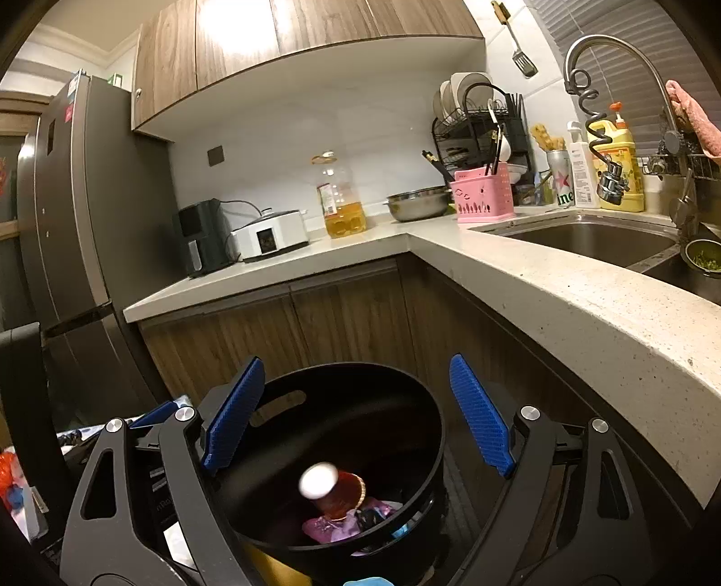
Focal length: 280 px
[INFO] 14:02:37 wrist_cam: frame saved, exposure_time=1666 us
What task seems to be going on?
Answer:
Throwing away trash
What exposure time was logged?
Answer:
The logged exposure time was 1666 us.
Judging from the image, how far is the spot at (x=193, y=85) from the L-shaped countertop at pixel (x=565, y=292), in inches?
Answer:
48.7
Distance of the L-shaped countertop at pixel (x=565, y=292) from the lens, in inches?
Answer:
5.9
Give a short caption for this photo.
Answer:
Gripper above a bin in a kitchen
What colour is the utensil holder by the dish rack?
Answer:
Pink
